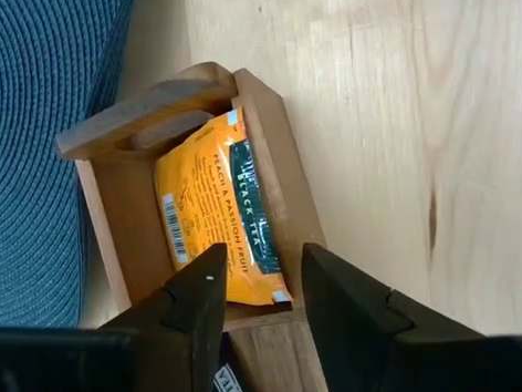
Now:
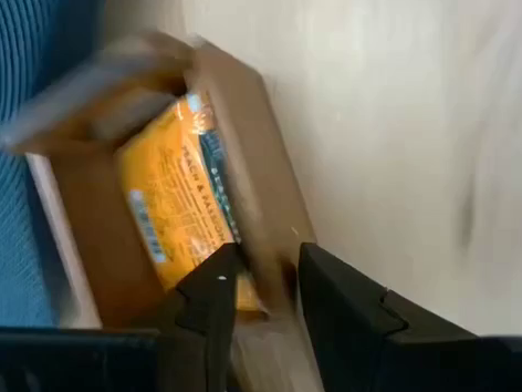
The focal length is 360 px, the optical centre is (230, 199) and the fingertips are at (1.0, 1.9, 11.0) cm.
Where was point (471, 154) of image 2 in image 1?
[434, 171]
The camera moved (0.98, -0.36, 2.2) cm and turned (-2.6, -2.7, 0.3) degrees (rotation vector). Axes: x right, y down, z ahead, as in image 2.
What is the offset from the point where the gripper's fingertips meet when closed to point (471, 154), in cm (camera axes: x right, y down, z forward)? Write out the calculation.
Same point in image 1: (434, 171)
Lens distortion: small, but there's too little parallax to triangulate reliably
Estimated depth ≈ 11.5 cm
Right of the camera = (x − centre x) × depth ÷ focal length = (471 − 230) × 11.5 ÷ 360 = 7.7 cm
Down from the camera = (y − centre y) × depth ÷ focal length = (154 − 199) × 11.5 ÷ 360 = -1.4 cm
From the fingertips = (right, down, depth) − fingertips = (7.7, -1.4, 11.5) − (1.0, 1.9, 11.0) = (6.7, -3.3, 0.5) cm
Between the fingers? no
